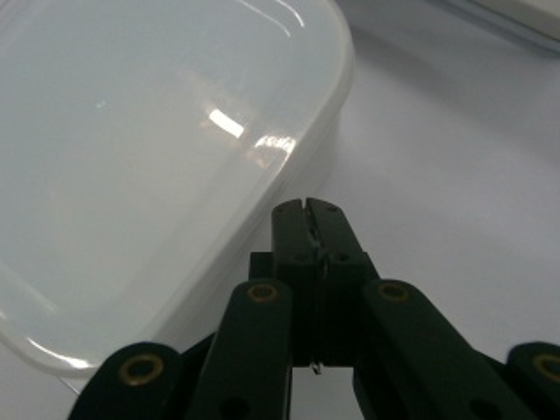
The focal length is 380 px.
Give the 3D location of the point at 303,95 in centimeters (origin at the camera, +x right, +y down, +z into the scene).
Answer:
(1.0, -5.1, 16.9)

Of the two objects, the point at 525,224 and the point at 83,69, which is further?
the point at 83,69

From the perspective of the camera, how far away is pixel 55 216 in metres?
0.17

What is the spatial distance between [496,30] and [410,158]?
0.226 ft

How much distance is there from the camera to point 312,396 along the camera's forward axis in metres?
0.14

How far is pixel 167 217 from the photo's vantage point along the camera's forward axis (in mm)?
164

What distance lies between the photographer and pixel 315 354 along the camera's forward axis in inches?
3.22

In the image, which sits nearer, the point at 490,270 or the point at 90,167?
the point at 490,270

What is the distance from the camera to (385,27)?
17.3 cm

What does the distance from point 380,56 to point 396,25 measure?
0.057ft

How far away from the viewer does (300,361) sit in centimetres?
8.3

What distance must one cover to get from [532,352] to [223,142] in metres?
0.14

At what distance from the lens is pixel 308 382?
141 millimetres

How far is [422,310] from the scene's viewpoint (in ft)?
0.23

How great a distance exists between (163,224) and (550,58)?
17.6cm

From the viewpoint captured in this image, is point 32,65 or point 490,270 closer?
point 490,270

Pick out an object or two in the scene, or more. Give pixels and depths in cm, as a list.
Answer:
- container [112,165]: 17.2 cm

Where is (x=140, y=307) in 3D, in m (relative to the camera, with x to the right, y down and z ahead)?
(-0.056, 0.039, 0.152)
